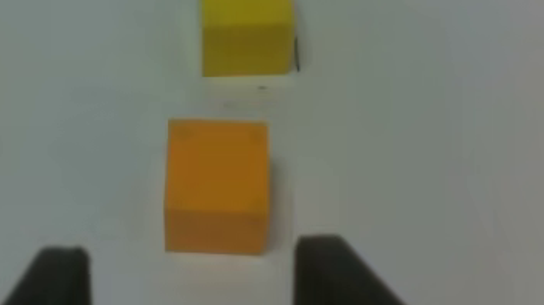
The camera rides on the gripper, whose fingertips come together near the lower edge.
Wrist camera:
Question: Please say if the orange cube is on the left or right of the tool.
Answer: Right.

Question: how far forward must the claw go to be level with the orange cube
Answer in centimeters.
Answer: 21.6 centimeters.

